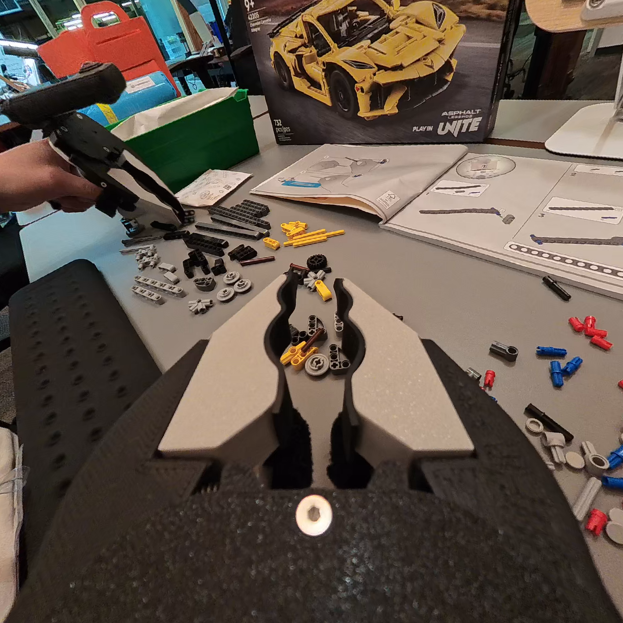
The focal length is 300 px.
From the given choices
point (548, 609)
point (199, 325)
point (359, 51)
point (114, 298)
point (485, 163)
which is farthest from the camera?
point (359, 51)

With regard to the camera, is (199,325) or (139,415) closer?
(139,415)

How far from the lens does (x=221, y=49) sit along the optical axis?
107.11 inches

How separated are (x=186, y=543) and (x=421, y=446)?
47mm

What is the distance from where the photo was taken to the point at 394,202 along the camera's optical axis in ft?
1.081

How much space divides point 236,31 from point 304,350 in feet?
7.940

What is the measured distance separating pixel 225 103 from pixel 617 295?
0.586 meters

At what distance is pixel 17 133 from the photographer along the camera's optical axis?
7.320 feet

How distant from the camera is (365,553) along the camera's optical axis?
0.045m

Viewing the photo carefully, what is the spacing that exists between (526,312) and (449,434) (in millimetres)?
198

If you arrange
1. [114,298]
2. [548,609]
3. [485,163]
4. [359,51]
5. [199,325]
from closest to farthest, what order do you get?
[548,609] < [199,325] < [114,298] < [485,163] < [359,51]

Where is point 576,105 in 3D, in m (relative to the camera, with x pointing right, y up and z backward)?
(0.396, 0.307, -0.430)

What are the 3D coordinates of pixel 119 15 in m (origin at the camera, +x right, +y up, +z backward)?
(-0.684, 1.058, -1.081)

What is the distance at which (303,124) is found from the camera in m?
0.543

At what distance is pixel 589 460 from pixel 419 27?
0.484 meters

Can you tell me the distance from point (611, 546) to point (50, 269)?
2.049ft

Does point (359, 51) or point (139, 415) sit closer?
point (139, 415)

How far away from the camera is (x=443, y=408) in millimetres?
71

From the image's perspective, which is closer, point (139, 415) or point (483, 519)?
point (483, 519)

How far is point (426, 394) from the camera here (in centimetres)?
7.5

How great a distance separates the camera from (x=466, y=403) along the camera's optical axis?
7.2 cm

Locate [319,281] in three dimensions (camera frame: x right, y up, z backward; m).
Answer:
(0.008, 0.028, -0.280)

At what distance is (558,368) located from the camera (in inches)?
6.93
